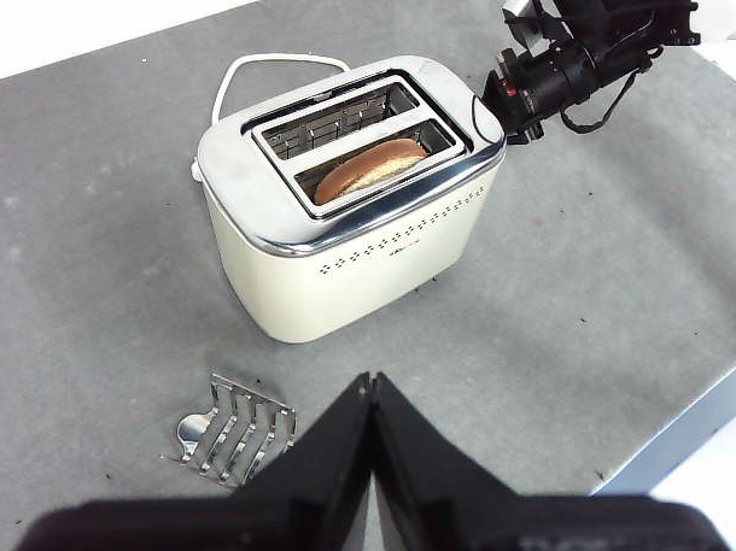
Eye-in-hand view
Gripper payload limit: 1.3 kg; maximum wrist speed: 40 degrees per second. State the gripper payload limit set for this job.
The gripper payload limit is 1.3 kg.
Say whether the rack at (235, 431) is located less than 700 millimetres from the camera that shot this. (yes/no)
Yes.
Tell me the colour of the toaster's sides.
The toaster's sides are cream.
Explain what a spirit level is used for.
A spirit level is used to check whether a surface is perfectly horizontal or vertical.
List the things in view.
Toaster, bread, metal rack, gripper, black robot arm, grey table
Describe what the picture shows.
A two-slot toaster with a piece of bread in one slot stands on a grey tabletop near a small metal rack, with black robotic parts at the edges of the view.
